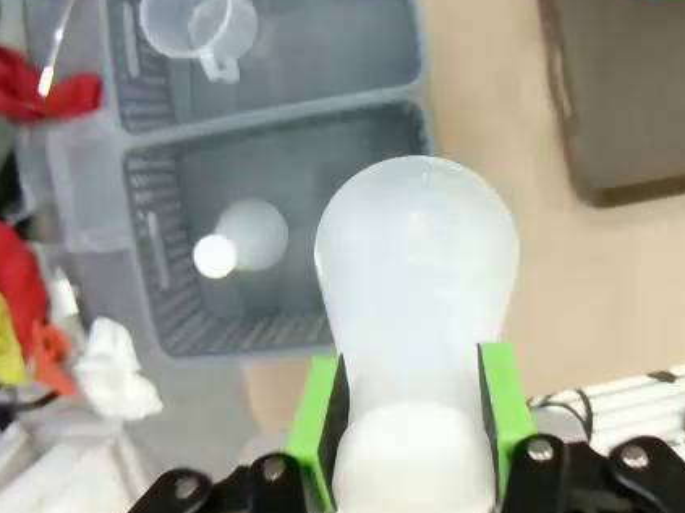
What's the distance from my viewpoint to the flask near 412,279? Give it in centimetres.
17.0 cm.
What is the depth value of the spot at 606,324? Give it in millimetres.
641 mm.
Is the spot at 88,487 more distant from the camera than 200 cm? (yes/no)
No.
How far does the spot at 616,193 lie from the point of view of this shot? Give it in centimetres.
59.4 cm.
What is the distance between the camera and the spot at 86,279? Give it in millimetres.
1654 mm.
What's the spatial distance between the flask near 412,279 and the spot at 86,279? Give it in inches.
66.2 in.
